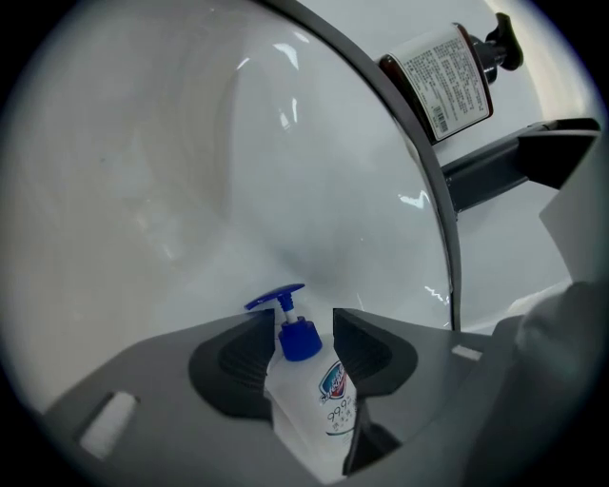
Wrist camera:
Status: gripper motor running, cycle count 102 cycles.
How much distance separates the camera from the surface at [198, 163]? 6.9 centimeters
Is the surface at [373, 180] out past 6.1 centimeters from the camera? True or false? true
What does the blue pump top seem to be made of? It seems to be made of plastic.
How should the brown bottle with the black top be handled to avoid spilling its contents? Hold it upright by its body and avoid pressing down on the pump.
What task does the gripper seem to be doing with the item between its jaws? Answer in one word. Grasping
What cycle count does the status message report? The status message reports 102 cycles.
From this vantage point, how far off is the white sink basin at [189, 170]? 6.9 centimeters
